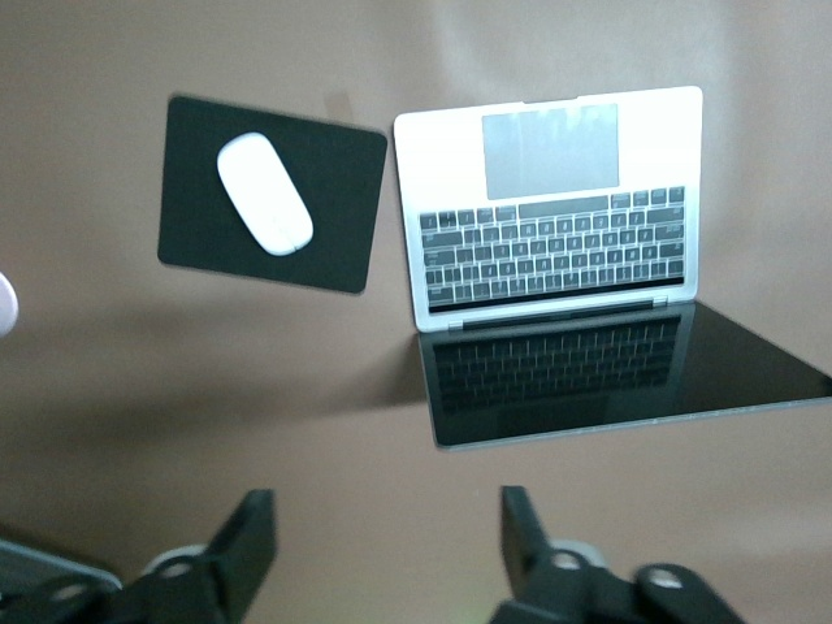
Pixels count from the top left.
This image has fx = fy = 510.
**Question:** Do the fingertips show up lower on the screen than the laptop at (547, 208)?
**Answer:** Yes

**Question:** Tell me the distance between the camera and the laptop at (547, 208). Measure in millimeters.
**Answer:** About 503 millimeters

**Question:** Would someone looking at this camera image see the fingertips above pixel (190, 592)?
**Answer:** Yes

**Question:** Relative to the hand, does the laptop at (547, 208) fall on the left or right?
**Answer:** Right

